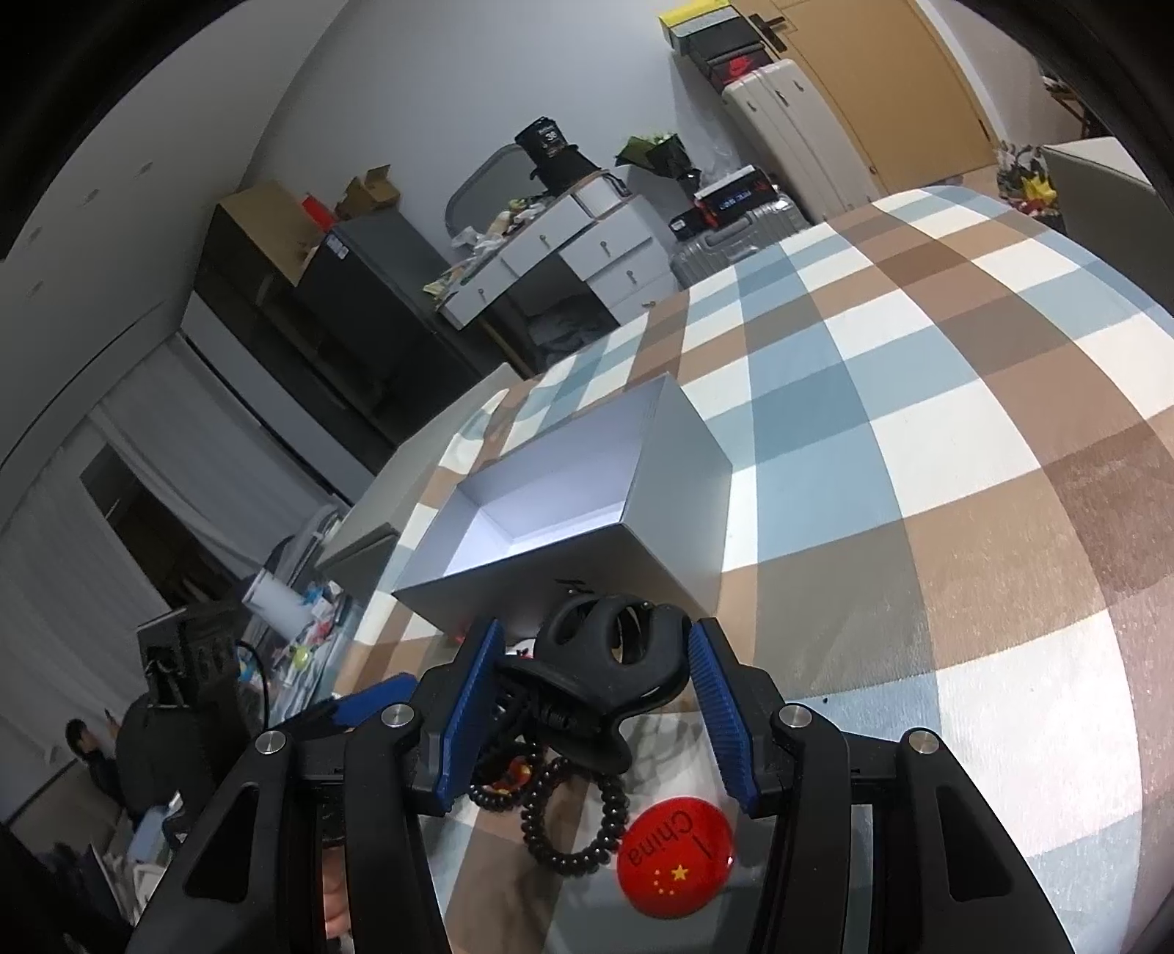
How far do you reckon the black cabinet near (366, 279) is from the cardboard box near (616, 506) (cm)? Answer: About 209.1 cm, straight-line.
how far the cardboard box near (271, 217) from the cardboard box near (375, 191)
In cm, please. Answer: Somewhere around 76.0 cm.
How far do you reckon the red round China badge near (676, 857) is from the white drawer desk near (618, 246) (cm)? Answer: I'd say 176.2 cm.
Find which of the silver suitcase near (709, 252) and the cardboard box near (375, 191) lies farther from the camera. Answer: It's the cardboard box.
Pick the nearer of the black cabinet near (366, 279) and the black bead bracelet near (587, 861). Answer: I'd say the black bead bracelet.
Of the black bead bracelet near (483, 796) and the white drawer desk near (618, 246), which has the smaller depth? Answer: It's the black bead bracelet.
